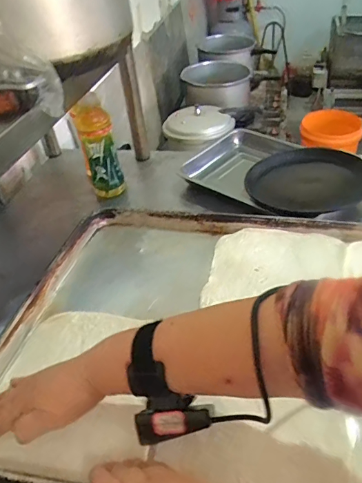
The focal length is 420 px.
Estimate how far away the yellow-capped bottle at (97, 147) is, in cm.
89.0
